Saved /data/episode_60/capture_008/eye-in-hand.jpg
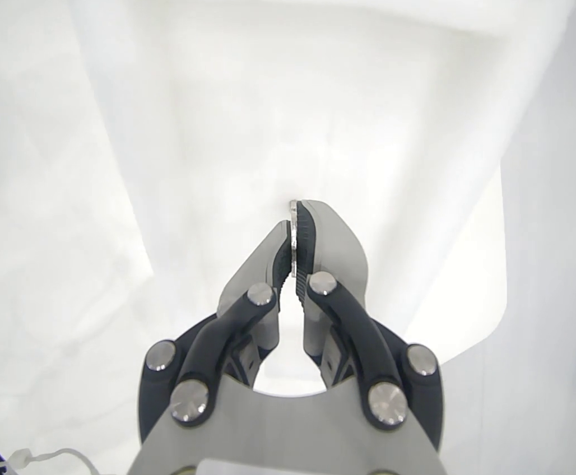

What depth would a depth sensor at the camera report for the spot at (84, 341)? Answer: Around 22.1cm.
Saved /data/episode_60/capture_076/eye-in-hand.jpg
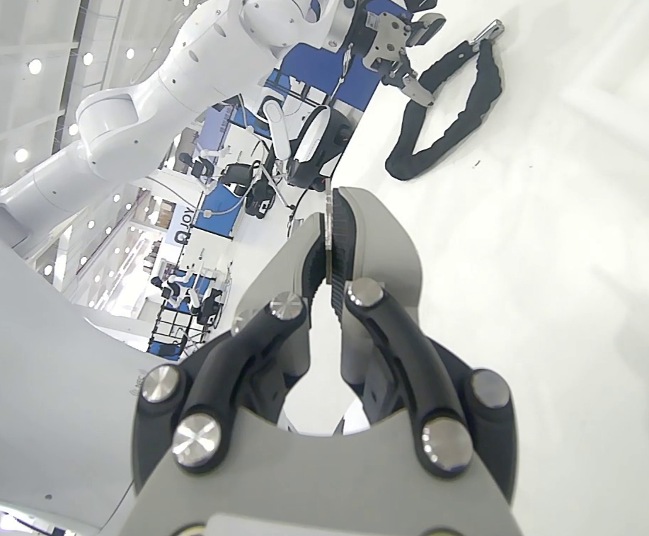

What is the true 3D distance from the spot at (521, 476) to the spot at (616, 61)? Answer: Around 34.1cm.
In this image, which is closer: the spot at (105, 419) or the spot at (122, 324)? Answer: The spot at (105, 419).
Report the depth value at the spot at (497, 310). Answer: Around 31.1cm.
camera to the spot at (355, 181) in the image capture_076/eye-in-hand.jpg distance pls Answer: Around 66.8cm.
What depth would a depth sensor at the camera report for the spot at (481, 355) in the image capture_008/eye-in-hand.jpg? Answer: Around 143.7cm.
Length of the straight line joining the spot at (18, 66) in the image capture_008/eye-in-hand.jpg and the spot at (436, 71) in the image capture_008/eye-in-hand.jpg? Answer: Around 35.8cm.
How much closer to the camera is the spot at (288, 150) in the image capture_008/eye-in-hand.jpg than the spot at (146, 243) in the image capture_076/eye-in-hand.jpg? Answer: 522.2cm.
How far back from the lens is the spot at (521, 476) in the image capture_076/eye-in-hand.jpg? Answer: Around 25.7cm.
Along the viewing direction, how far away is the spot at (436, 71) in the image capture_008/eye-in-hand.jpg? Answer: Around 25.8cm.
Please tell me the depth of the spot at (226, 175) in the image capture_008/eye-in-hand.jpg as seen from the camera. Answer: Around 22.5cm.
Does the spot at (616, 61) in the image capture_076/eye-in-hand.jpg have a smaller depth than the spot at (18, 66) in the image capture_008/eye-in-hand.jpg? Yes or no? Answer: No.
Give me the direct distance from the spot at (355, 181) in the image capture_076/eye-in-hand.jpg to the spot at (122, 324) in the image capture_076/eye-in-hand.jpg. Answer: Around 513.3cm.
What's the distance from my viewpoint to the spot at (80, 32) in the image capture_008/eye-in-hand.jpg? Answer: Around 16.9cm.
